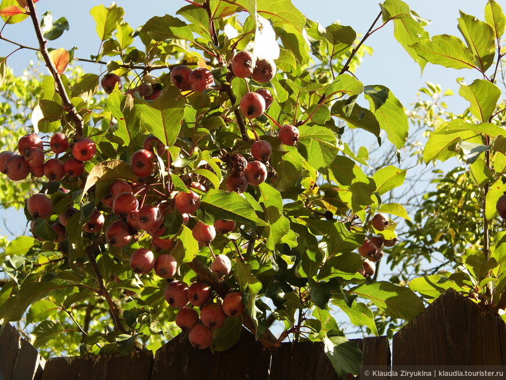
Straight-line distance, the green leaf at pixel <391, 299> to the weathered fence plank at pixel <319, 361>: 11.8 centimeters.
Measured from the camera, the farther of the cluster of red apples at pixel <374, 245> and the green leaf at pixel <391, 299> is the cluster of red apples.
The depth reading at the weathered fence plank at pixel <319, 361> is 87.2 centimeters.
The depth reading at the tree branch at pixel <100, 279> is 104.4 centimeters.
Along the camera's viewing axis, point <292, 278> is 94.9 centimeters out.
